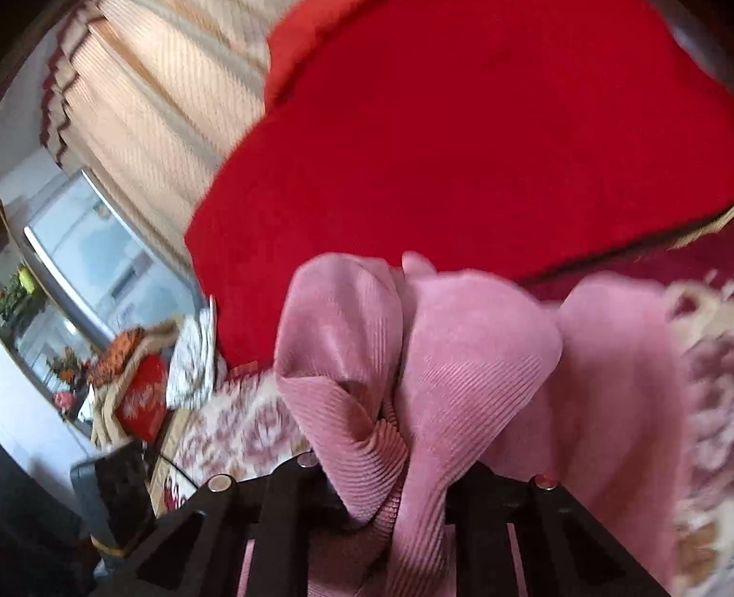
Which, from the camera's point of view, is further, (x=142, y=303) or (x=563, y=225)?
(x=142, y=303)

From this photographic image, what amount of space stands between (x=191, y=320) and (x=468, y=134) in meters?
0.984

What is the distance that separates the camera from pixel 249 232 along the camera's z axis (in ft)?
2.114

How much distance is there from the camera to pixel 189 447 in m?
0.596

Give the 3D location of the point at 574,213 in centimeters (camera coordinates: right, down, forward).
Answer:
(21.8, -9.6, 24.8)

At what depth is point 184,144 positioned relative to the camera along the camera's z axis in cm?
82.1

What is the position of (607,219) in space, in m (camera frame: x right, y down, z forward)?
(0.247, -0.089, 0.223)

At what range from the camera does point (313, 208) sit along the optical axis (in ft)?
1.665

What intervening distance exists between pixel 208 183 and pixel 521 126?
1.045 meters

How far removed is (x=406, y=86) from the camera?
0.342 m

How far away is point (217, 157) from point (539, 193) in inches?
39.00

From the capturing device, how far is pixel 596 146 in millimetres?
213

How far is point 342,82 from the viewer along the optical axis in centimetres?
40.2

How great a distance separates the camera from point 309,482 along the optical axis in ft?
0.230

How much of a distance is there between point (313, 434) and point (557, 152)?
34.3cm

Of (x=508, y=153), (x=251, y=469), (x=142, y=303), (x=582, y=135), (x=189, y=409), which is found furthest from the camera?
(x=142, y=303)

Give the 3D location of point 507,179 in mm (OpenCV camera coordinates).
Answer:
(159, -140, 292)

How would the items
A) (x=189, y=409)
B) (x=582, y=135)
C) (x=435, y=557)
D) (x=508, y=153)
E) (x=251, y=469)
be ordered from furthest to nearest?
(x=189, y=409) > (x=251, y=469) > (x=508, y=153) > (x=582, y=135) > (x=435, y=557)

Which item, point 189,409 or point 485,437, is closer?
point 485,437

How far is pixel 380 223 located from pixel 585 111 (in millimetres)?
326

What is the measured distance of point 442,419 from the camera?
7.4cm

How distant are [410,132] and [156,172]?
113.7cm

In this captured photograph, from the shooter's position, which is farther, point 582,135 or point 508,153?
point 508,153
